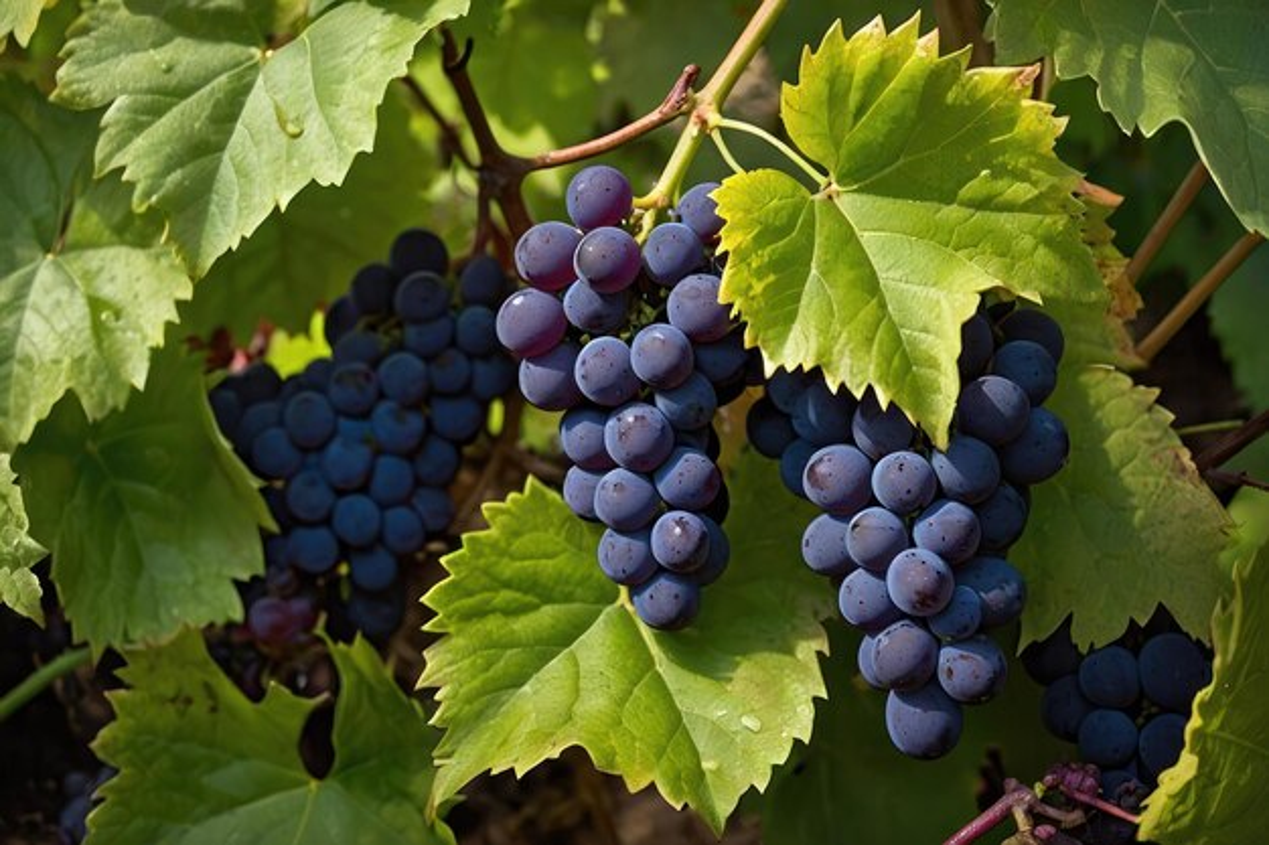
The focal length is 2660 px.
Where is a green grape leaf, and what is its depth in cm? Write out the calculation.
Location: (903, 217)
Endpoints: (809, 363), (992, 71)
Size in the image = √((992 − 809)² + (363 − 71)²) = 345 px
Actual size ≈ 7.5 cm
Depth = focal length × actual size / size in the image = 2660 × 7.5 / 345 = 57.8 cm
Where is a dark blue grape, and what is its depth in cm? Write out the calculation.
Location: (1172, 671)
Endpoints: (1160, 635), (1184, 712)
Size in the image = √((1184 − 1160)² + (712 − 635)²) = 81 px
Actual size ≈ 1.8 cm
Depth = focal length × actual size / size in the image = 2660 × 1.8 / 81 = 59.1 cm
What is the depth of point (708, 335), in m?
0.582
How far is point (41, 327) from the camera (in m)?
0.649
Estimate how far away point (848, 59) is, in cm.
57.6
